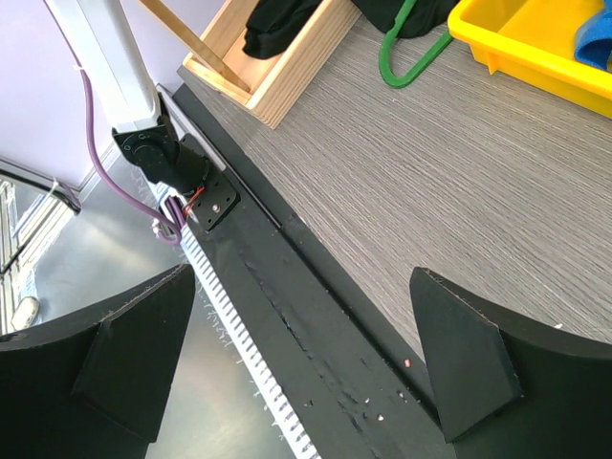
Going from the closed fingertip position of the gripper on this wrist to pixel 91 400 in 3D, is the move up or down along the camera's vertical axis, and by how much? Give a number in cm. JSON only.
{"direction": "down", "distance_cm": 1.9}

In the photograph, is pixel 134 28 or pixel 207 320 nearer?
pixel 207 320

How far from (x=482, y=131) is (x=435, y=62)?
0.111m

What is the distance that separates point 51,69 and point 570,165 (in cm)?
77.4

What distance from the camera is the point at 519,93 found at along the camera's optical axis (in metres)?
0.355

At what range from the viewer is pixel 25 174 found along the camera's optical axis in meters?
0.702

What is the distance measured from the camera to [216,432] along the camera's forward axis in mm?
409

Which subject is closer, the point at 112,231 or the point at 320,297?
the point at 320,297

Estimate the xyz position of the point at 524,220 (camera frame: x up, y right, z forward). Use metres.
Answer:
(0.007, 0.185, 0.317)

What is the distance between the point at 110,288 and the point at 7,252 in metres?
0.490

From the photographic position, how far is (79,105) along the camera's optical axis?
27.28 inches

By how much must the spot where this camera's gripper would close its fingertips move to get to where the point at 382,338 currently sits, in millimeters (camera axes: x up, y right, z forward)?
(-87, 75, 206)

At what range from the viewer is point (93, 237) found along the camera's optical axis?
2.269ft

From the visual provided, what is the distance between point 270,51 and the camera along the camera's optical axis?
1.860ft

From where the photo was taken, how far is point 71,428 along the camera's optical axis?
0.074 meters

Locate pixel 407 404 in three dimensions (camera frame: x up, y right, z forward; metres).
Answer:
(-0.151, 0.086, 0.318)

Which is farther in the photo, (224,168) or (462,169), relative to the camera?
(224,168)

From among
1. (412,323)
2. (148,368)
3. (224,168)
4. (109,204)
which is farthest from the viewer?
(109,204)

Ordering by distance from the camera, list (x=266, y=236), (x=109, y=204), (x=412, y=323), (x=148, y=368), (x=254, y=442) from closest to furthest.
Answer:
(x=148, y=368) → (x=412, y=323) → (x=254, y=442) → (x=266, y=236) → (x=109, y=204)

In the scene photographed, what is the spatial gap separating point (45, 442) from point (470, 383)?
94mm

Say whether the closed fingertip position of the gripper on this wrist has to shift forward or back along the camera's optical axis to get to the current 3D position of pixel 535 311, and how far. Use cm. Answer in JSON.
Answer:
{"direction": "forward", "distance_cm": 14.2}

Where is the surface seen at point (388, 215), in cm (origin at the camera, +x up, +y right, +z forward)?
(1.4, 8.4, 38.7)

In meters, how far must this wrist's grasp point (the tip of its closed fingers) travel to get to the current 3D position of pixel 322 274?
0.269

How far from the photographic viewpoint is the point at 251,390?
40.4 centimetres

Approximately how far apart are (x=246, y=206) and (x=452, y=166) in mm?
265

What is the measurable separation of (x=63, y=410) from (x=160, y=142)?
0.432 meters

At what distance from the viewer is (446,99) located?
39.6 cm
